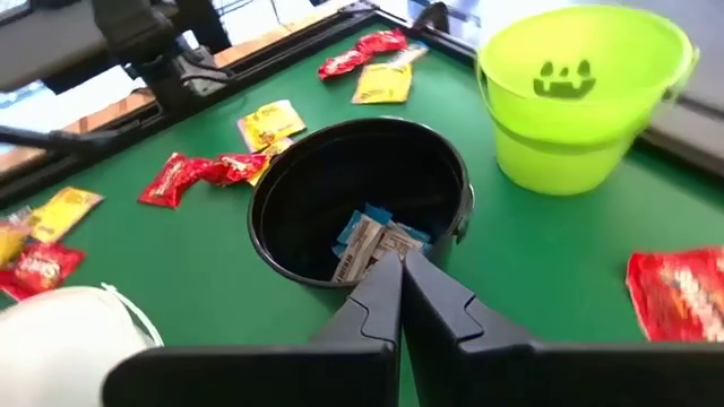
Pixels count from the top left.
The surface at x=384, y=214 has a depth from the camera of 303 millimeters.
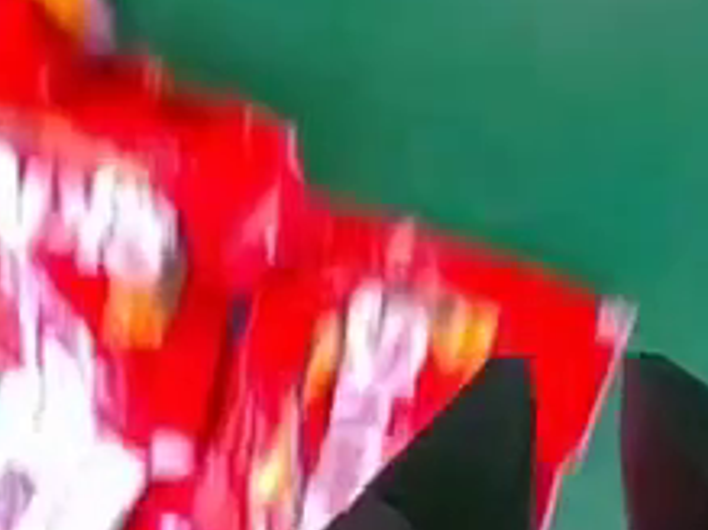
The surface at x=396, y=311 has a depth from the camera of 179 millimeters.
